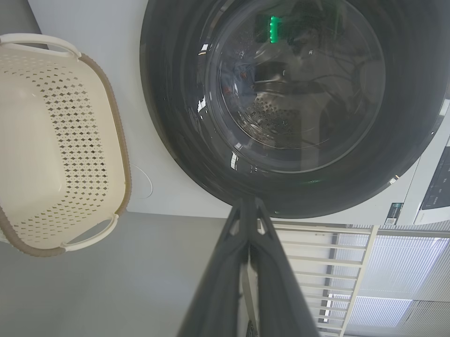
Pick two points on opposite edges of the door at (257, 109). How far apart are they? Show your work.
Real span ≈ 45.6 cm
Opposite edges: (148, 109), (439, 109)
Apparent span = 439 - 148 = 291 px
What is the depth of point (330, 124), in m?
0.428
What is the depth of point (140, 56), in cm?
35.8
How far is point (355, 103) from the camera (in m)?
0.401
